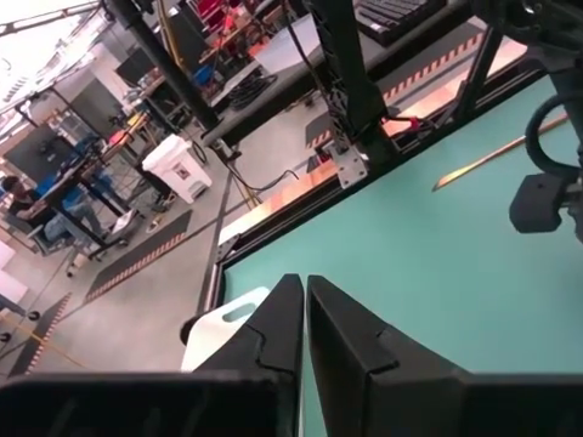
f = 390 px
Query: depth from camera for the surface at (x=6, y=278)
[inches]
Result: 179.6 inches, roughly.
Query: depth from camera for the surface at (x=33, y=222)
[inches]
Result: 165.1 inches, roughly.
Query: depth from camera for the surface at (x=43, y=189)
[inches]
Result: 159.8 inches, roughly.
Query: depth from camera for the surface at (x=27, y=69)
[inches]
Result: 178.8 inches, roughly.
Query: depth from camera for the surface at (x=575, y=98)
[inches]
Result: 10.3 inches, roughly.
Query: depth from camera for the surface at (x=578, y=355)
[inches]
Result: 13.1 inches, roughly.
